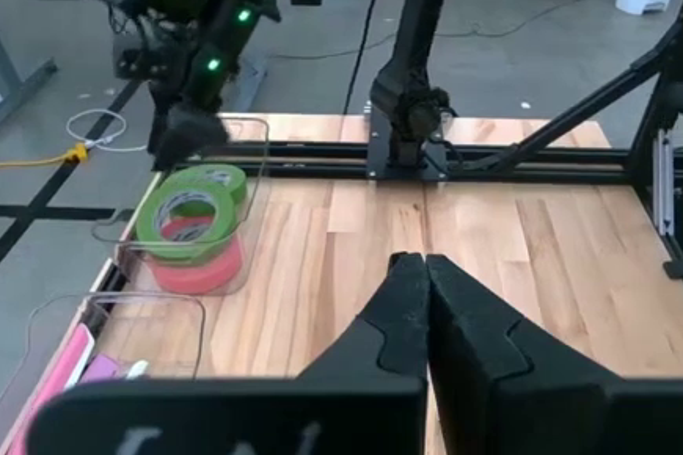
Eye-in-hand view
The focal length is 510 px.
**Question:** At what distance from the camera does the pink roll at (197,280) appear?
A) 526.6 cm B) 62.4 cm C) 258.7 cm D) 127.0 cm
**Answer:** B

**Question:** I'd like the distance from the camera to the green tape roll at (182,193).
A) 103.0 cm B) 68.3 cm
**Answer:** B

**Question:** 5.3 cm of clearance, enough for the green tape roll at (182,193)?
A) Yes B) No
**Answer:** B

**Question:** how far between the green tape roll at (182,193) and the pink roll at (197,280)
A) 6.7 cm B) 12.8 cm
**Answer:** B

